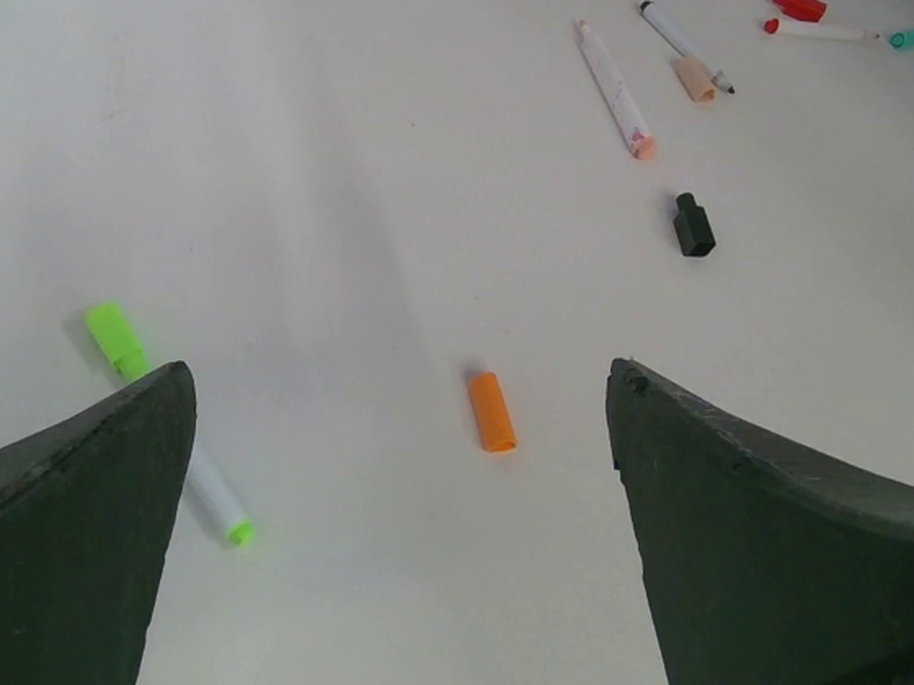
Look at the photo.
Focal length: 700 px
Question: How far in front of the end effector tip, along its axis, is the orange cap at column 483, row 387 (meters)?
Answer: 0.070m along the approach axis.

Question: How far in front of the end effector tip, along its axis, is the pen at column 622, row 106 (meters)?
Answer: 0.245m along the approach axis.

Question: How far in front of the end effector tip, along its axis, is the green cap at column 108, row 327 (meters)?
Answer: 0.078m along the approach axis.

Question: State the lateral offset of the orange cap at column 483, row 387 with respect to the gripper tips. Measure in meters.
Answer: Should be 0.032m right.

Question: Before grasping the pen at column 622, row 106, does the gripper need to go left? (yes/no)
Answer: No

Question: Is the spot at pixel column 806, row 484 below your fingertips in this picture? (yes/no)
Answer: Yes.

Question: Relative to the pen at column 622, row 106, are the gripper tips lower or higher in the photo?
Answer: In the photo, the gripper tips appear lower than the pen at column 622, row 106.

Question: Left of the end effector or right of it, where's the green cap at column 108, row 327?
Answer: Left, that's it.

